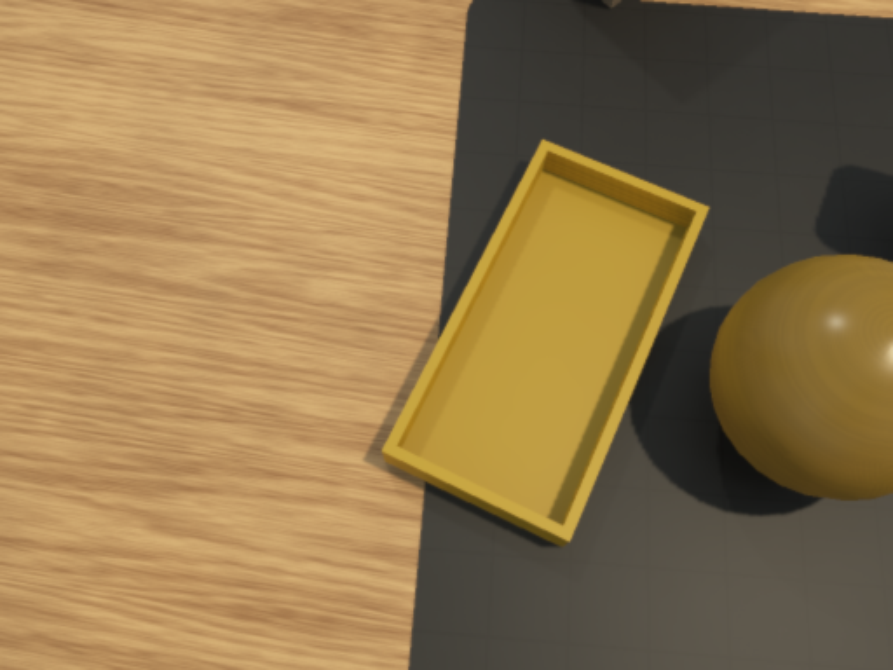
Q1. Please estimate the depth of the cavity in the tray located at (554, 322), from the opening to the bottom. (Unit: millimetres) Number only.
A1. 12

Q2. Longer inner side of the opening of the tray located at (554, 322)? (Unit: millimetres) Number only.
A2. 120

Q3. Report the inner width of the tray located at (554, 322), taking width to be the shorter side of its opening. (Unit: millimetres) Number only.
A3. 57

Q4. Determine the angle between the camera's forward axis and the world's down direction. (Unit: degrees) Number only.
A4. 21

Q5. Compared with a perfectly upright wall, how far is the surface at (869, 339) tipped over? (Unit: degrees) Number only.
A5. 80

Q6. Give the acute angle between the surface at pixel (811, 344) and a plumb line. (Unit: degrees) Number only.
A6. 53

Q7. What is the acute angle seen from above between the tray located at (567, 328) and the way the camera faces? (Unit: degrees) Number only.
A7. 25

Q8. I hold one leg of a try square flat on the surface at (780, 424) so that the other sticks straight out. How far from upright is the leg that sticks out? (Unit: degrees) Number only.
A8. 63

